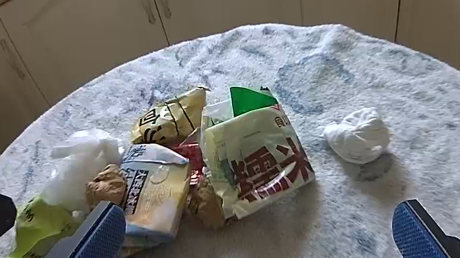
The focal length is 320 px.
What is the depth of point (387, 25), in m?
1.117
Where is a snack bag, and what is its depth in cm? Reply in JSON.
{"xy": [256, 158], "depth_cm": 18.6}
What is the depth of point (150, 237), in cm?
17.2
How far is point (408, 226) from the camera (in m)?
0.094
